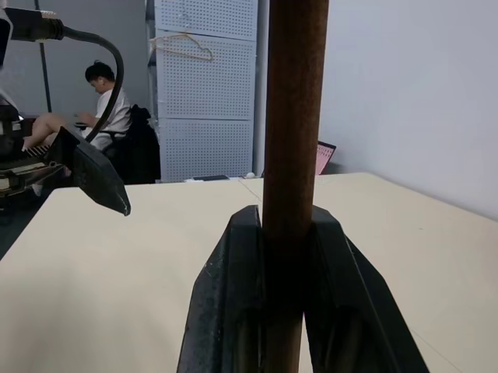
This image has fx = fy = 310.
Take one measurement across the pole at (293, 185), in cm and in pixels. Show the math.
Physical size ≈ 1.1 cm
Edge pixels: (264, 184), (312, 187)
Size in the image = sqrt((312 - 264)^2 + (187 - 184)^2) = 48 px
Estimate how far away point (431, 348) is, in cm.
26.6
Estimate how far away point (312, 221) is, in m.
0.076
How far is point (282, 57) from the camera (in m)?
0.065
